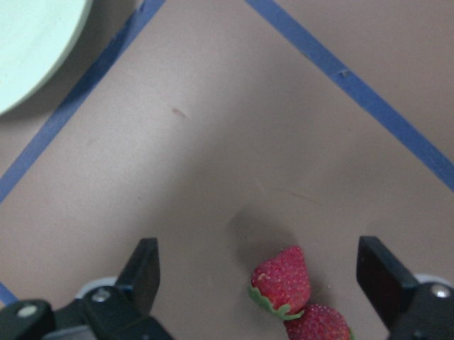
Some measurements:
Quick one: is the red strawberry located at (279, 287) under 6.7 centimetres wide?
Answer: Yes
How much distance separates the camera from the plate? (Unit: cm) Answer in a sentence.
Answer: The distance between the lens and the plate is 17.7 centimetres.
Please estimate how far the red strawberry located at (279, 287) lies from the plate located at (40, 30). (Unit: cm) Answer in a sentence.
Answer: The red strawberry located at (279, 287) and the plate located at (40, 30) sit about 18.3 centimetres from each other.
